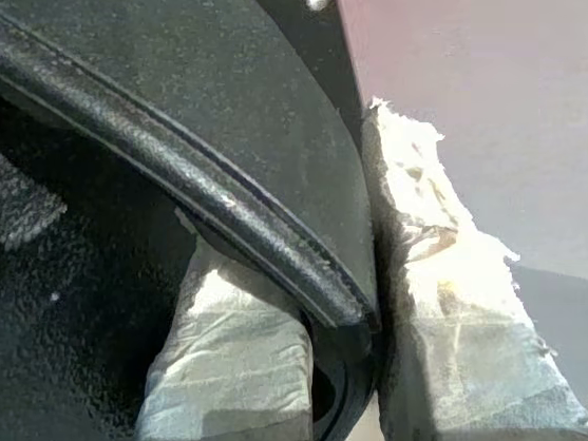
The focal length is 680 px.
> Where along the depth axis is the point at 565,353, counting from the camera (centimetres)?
47 centimetres
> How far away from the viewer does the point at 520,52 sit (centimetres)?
29 centimetres
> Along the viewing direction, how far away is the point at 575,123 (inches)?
12 inches
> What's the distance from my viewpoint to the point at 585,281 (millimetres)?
393 millimetres
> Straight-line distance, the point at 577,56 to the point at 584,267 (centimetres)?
15 centimetres
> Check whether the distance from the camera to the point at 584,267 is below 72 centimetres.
yep
